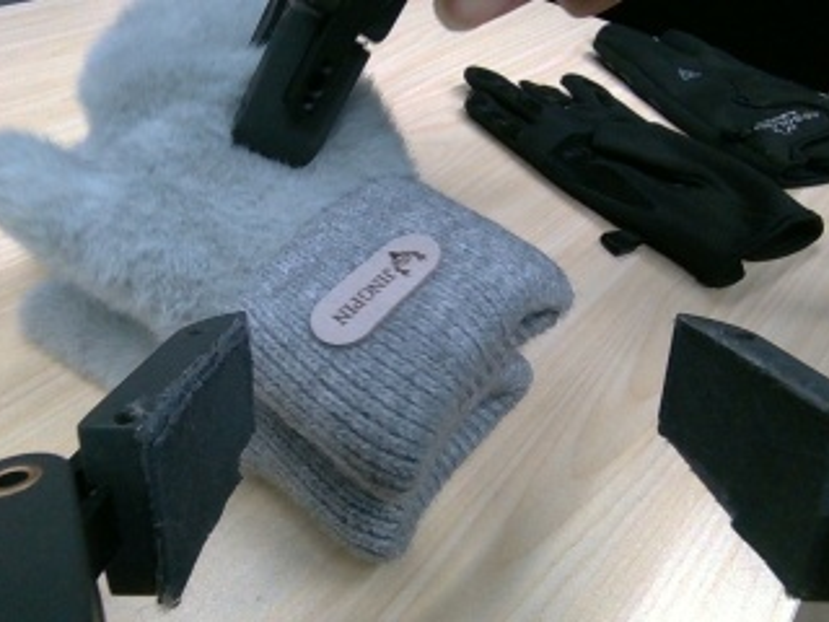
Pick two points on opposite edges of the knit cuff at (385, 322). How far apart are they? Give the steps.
Actual size ≈ 6.9 cm
Opposite edges: (295, 430), (475, 216)
Size in pixels = √((475 − 295)² + (430 − 216)²) = 280 px
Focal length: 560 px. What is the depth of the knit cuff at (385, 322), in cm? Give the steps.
Depth = focal length × actual size ÷ size in pixels = 560 × 6.9 ÷ 280 = 13.8 cm
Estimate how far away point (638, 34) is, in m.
0.434
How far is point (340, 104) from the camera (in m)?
0.150
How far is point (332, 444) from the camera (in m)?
0.123
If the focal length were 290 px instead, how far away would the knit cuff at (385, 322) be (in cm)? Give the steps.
Depth = focal length × actual size ÷ size in pixels = 290 × 6.9 ÷ 280 = 7.1 cm
